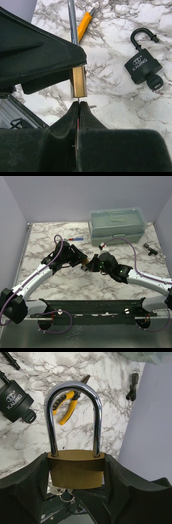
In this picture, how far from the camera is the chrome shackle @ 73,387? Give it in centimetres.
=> 9.9 cm
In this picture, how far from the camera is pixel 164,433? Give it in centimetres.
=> 67.5 cm
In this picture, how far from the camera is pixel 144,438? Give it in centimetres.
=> 72.8 cm
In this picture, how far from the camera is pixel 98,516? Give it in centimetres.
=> 17.4 cm
